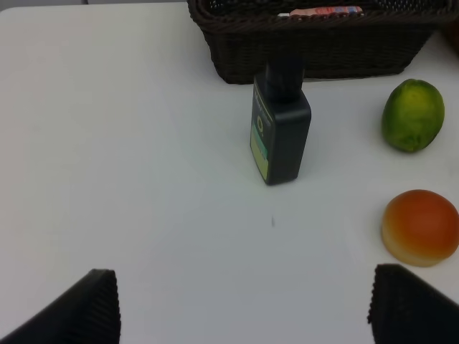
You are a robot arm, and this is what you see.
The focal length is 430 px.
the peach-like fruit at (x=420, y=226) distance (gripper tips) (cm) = 27.2
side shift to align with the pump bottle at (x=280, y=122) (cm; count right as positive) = 3.6
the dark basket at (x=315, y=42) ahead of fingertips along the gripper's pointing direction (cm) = 38.6
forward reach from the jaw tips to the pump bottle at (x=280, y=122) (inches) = 9.4
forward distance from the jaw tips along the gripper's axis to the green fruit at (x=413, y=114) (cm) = 31.2
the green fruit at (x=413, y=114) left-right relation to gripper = right
